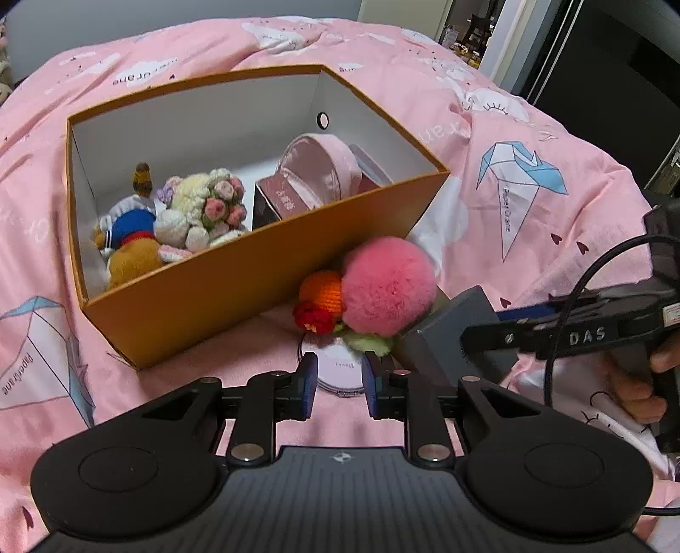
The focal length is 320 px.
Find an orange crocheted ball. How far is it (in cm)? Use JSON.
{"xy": [322, 286], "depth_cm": 24.8}
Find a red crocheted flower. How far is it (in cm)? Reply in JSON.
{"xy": [310, 317], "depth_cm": 24.1}
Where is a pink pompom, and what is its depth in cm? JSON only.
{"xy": [388, 281], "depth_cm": 22.7}
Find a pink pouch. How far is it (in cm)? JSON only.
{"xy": [322, 169], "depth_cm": 23.2}
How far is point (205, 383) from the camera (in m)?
0.09
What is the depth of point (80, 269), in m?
0.13
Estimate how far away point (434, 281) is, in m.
0.24
